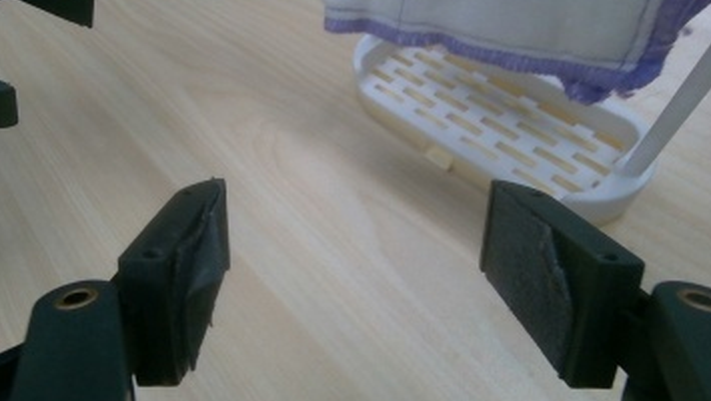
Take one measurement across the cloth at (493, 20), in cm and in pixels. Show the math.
Actual size ≈ 12.3 cm
Edges: (325, 20), (687, 20)
Size in the image = 687 - 325 = 362 px
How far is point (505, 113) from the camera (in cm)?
23.5
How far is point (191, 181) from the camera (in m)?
0.263
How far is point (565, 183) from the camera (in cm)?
20.5
